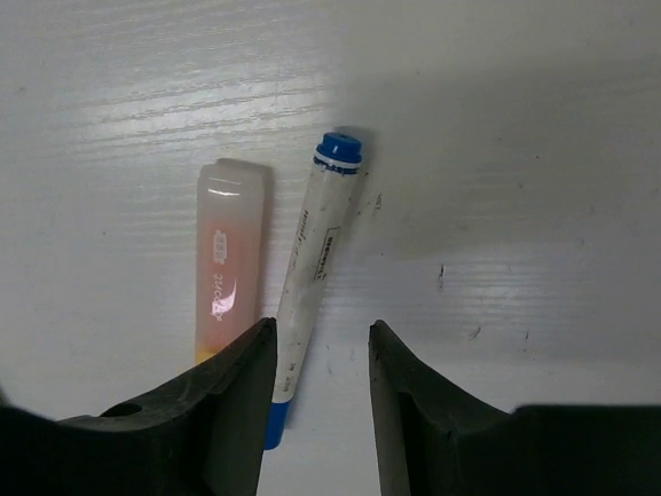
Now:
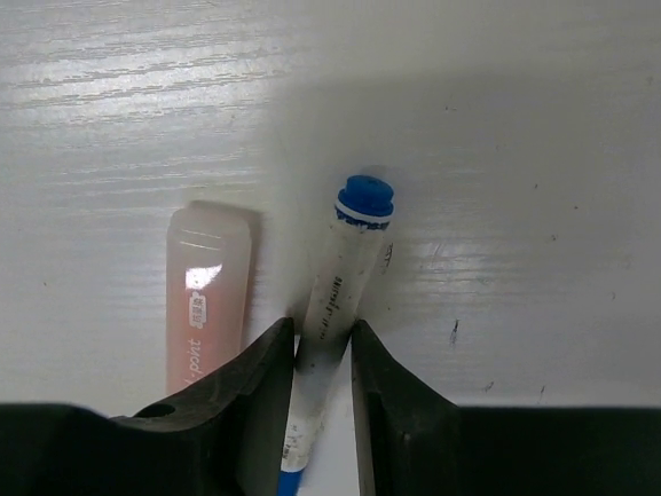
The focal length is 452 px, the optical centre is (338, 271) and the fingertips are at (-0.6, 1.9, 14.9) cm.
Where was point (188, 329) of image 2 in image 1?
[212, 265]
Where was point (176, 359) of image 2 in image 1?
[203, 292]
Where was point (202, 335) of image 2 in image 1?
[223, 270]
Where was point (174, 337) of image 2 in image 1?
[201, 272]
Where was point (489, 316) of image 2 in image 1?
[471, 262]
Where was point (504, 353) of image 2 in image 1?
[488, 298]
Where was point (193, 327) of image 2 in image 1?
[216, 262]
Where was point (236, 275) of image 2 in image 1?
[252, 217]
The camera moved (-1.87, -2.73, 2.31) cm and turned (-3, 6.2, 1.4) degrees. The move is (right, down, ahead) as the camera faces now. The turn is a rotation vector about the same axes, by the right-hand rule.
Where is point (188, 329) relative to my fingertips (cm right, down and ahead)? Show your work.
In image 1: (212, 265)
Lens distortion: small
Corrected for the turn = (212, 265) rotated by (3, -6.2, -1.4) degrees = (157, 244)
Disparity in y = 244 − 329 = -85 px
Pixels from centre = 244 − 271 = -27 px
Depth = (focal length × move down − pixels from centre × move ahead) / disparity = (452 × (-2.73) − (-27) × 2.31) / (-85) = (-1233.96 − (-62.37)) / (-85) = -1171.59 / (-85) = 13.8 cm
Right of the camera = (x − centre x) × depth / focal length = (188 − 338) × 13.8 / 452 = -4.6 cm
Down from the camera = (y − centre y) × depth / focal length = (329 − 271) × 13.8 / 452 = 1.8 cm
From the fingertips = (right, down, depth) − fingertips = (-4.6, 1.8, 13.8) − (-0.6, 1.9, 14.9) = (-4.0, -0.1, -1.1) cm
Is that point where the fingertips would close? maybe
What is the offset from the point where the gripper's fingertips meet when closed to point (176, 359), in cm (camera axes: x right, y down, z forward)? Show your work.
In image 1: (203, 292)
Lens distortion: small
Corrected for the turn = (203, 292) rotated by (3, -6.2, -1.4) degrees = (148, 273)
Disparity in y = 273 − 359 = -86 px
Pixels from centre = 273 − 271 = 2 px
Depth = (focal length × move down − pixels from centre × move ahead) / disparity = (452 × (-2.73) − 2 × 2.31) / (-86) = (-1233.96 − 4.62) / (-86) = -1238.58 / (-86) = 14.4 cm
Right of the camera = (x − centre x) × depth / focal length = (176 − 338) × 14.4 / 452 = -5.2 cm
Down from the camera = (y − centre y) × depth / focal length = (359 − 271) × 14.4 / 452 = 2.8 cm
From the fingertips = (right, down, depth) − fingertips = (-5.2, 2.8, 14.4) − (-0.6, 1.9, 14.9) = (-4.6, 0.9, -0.5) cm
Is that point where the fingertips would close? maybe
